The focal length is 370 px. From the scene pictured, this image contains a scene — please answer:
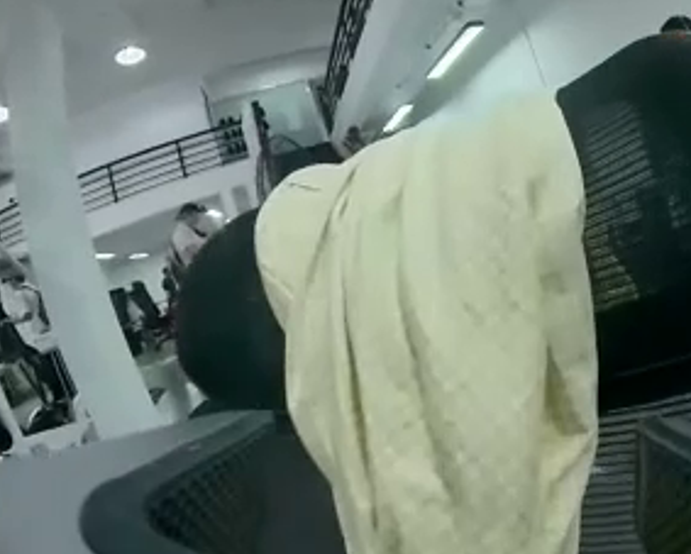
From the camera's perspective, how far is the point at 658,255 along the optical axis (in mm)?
107

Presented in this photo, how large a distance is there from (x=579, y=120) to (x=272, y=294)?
188mm

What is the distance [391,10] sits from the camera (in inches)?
108.10

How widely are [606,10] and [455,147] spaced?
313.8 centimetres

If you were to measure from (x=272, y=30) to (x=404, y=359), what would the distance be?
812.9 centimetres

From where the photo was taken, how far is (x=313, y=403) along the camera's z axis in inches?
6.90

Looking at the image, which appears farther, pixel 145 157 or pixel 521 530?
pixel 145 157

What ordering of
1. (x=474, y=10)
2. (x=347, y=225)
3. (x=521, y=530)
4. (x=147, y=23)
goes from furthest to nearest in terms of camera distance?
1. (x=147, y=23)
2. (x=474, y=10)
3. (x=347, y=225)
4. (x=521, y=530)

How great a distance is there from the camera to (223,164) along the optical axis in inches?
283.41

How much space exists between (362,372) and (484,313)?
2.19 inches

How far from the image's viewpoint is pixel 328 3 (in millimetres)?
6591

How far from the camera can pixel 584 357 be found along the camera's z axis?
0.117m

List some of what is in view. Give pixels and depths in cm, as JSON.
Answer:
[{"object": "garment", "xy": [440, 428], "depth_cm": 12.6}]

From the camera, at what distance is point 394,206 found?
16.8cm

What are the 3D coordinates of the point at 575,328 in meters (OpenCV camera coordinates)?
(0.082, 0.021, 0.116)

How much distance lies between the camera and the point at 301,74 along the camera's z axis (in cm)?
739.9

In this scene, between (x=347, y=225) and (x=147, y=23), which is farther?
(x=147, y=23)

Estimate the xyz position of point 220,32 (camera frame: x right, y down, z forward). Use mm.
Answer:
(-2623, -4541, 6354)
